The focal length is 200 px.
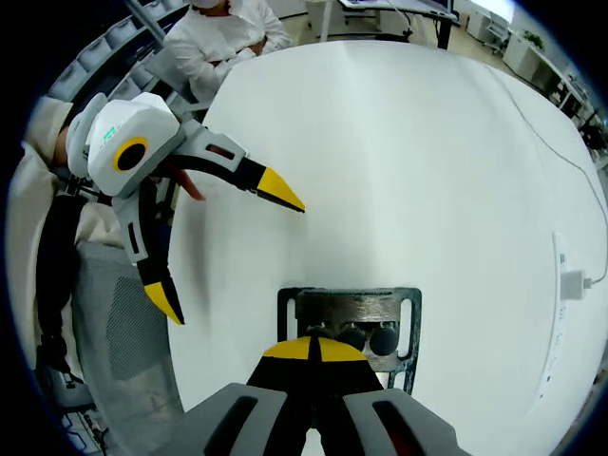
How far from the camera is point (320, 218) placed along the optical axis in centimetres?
20.4

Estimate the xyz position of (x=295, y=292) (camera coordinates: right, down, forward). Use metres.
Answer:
(-0.016, 0.049, 0.188)

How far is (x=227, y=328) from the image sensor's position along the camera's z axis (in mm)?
200

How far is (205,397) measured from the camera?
0.610 feet

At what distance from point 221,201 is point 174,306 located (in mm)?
143

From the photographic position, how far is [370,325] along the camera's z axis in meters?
0.133

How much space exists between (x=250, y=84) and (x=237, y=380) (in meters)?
0.482

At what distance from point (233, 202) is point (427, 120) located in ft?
0.910

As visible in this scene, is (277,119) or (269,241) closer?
(269,241)

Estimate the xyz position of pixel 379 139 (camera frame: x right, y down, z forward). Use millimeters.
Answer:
(80, -121, 209)

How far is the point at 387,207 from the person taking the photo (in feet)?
0.630

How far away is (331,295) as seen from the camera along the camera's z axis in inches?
5.74

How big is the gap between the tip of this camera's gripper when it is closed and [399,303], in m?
0.062

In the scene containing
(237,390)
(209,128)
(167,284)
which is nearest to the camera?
(237,390)

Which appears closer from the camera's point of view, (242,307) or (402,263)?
(402,263)

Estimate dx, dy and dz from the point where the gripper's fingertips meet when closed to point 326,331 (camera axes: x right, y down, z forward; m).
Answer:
(0.005, -0.001, 0.001)

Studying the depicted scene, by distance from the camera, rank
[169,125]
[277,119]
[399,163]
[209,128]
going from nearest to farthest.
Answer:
[169,125] < [399,163] < [277,119] < [209,128]

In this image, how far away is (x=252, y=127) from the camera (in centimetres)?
25.4

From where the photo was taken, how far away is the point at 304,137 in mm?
230

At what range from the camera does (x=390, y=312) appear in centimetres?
13.3

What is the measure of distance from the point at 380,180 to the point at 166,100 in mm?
1892

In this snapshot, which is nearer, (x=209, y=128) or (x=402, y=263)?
(x=402, y=263)

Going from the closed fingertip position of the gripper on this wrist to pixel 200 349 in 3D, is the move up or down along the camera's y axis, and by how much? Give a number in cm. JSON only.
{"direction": "down", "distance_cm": 7.7}

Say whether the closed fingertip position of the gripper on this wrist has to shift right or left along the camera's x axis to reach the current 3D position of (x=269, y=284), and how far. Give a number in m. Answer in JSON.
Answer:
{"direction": "left", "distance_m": 0.048}

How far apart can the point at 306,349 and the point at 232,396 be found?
1.87 inches

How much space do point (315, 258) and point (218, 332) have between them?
0.144 meters

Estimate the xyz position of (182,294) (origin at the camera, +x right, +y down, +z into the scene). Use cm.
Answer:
(-17.3, 7.3, 22.2)
